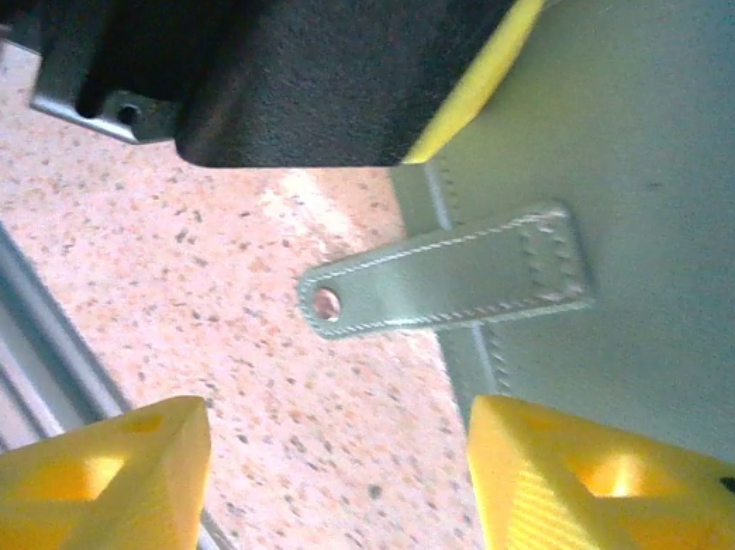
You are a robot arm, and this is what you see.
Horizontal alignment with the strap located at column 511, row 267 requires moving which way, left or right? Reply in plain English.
Should be right.

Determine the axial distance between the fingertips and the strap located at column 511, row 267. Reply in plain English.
4.4 centimetres along the approach axis.

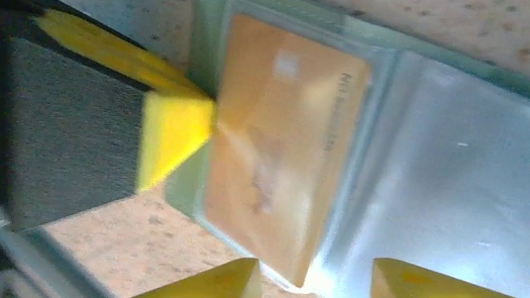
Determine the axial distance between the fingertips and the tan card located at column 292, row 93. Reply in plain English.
5.4 centimetres along the approach axis.

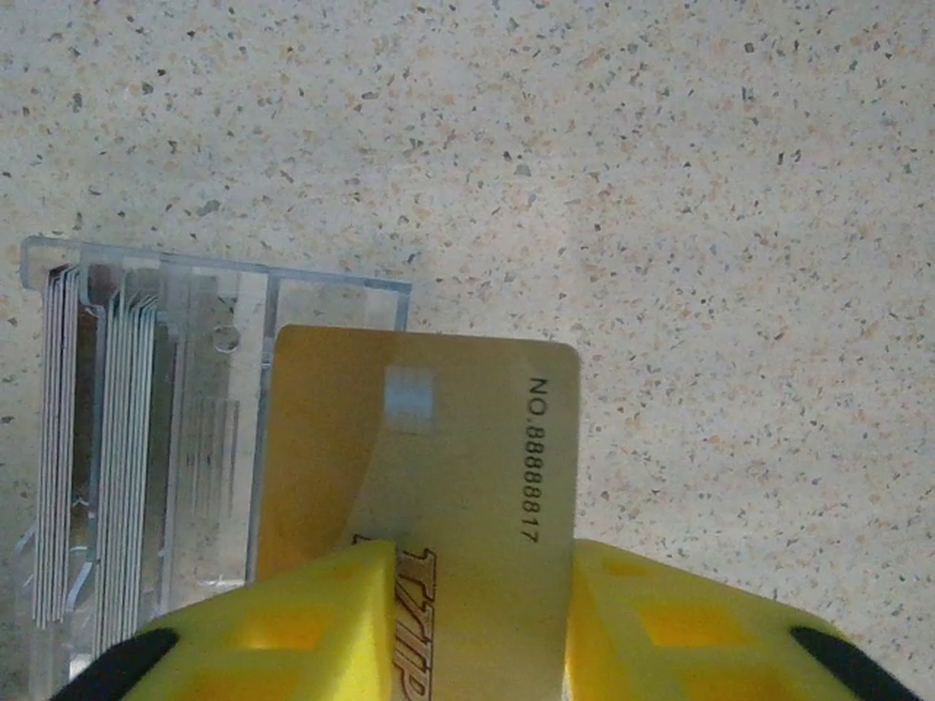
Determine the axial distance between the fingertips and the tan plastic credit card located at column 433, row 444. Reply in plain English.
0.7 centimetres along the approach axis.

